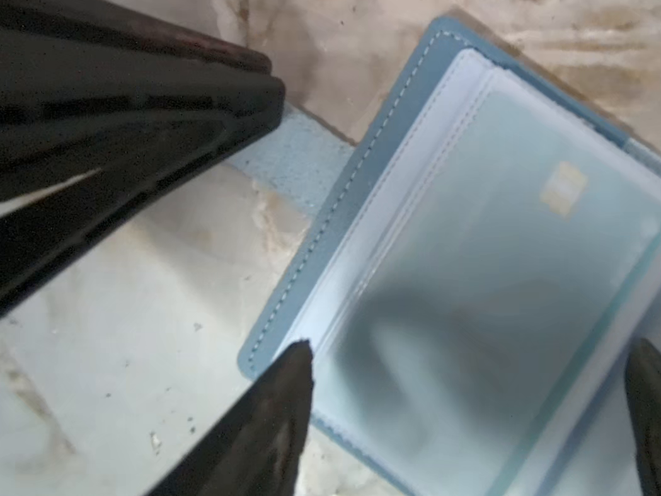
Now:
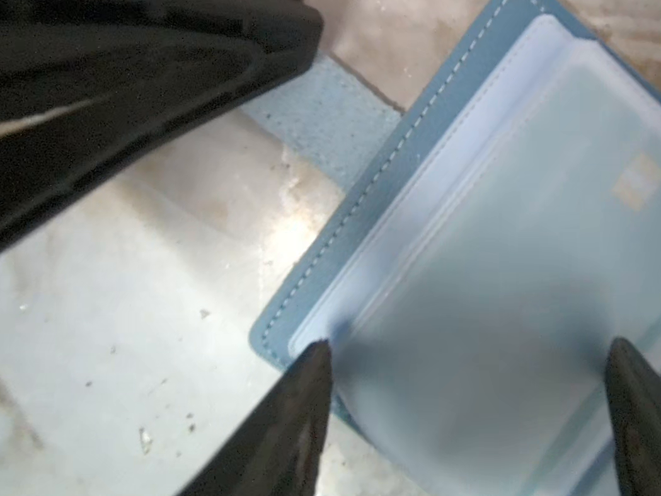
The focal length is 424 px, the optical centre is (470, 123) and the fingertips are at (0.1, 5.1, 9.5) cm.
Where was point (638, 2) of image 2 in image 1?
[545, 16]
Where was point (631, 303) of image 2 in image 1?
[573, 300]
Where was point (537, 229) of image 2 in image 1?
[476, 239]
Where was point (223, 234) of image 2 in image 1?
[208, 256]
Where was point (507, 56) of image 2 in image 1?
[437, 89]
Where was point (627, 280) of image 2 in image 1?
[566, 279]
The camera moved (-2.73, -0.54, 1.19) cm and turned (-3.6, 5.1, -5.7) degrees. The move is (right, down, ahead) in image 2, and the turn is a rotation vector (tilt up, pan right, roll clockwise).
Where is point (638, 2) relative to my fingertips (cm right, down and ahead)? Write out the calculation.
Same point in image 1: (545, 16)
Lens distortion: small
Corrected for the turn = (545, 16) rotated by (3.6, -5.1, 5.7) degrees = (519, -5)
Parallax in x = 519 − 638 = -119 px
Pixels from centre = 519 − 470 = 49 px
Depth = (focal length × move right − pixels from centre × move ahead) ÷ parallax = (424 × (-2.73) − 49 × 1.19) ÷ (-119) = (-1157.52 − 58.31) ÷ (-119) = -1215.83 ÷ (-119) = 10.2 cm
Right of the camera ≈ 4.1 cm
Down from the camera ≈ -2.7 cm
From the fingertips = (right, down, depth) − fingertips = (4.1, -2.7, 10.2) − (0.1, 5.1, 9.5) = (4.0, -7.8, 0.7) cm
Between the fingers? no
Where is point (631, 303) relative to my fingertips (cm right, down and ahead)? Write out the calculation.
Same point in image 1: (573, 300)
Lens distortion: small
Corrected for the turn = (573, 300) rotated by (3.6, -5.1, 5.7) degrees = (516, 274)
Parallax in x = 516 − 631 = -115 px
Pixels from centre = 516 − 470 = 46 px
Depth = (focal length × move right − pixels from centre × move ahead) ÷ parallax = (424 × (-2.73) − 46 × 1.19) ÷ (-115) = (-1157.52 − 54.74) ÷ (-115) = -1212.26 ÷ (-115) = 10.5 cm
Right of the camera ≈ 4.0 cm
Down from the camera ≈ 4.2 cm
From the fingertips = (right, down, depth) − fingertips = (4.0, 4.2, 10.5) − (0.1, 5.1, 9.5) = (3.9, -0.9, 1.0) cm
Between the fingers? maybe
